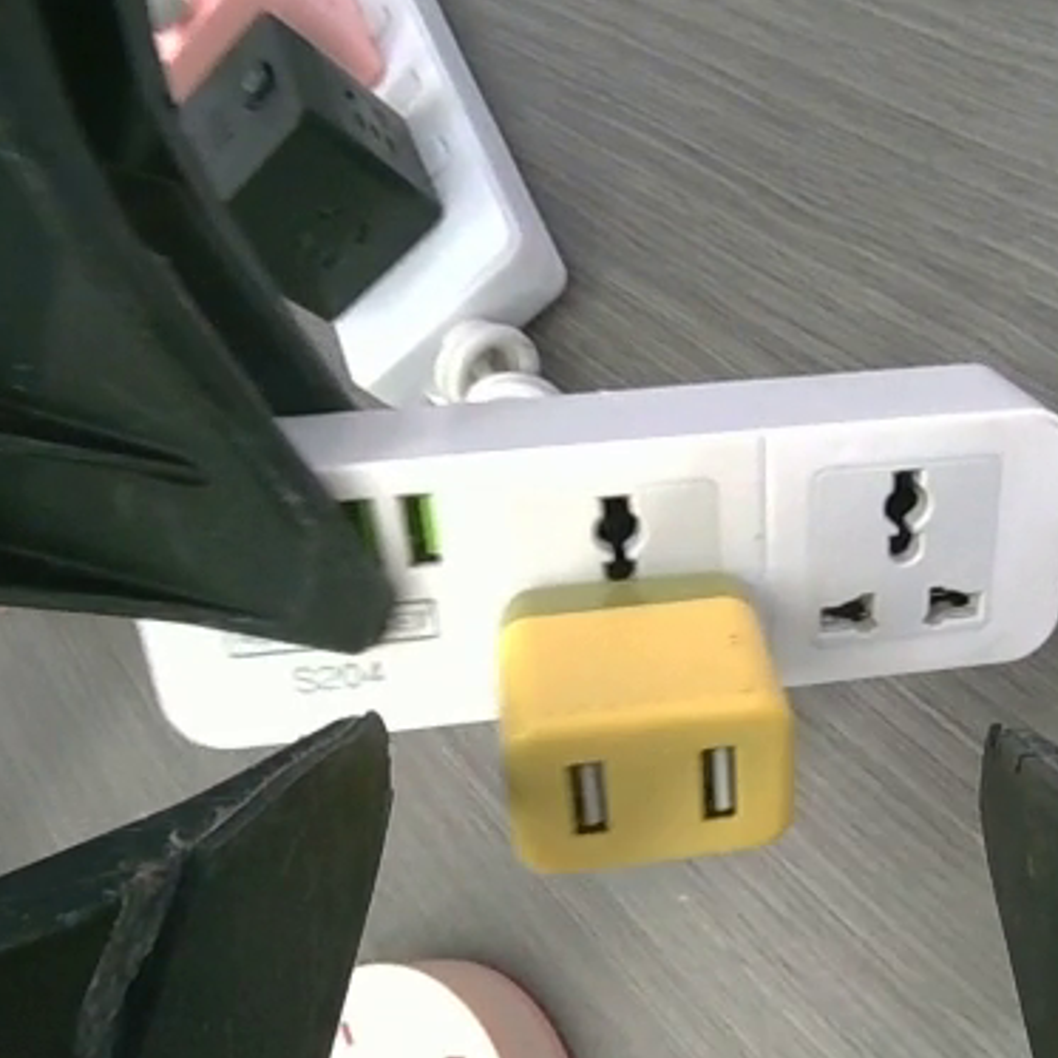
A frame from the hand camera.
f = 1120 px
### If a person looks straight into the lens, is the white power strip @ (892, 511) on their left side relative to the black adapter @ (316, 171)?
yes

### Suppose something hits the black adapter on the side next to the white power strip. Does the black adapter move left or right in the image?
left

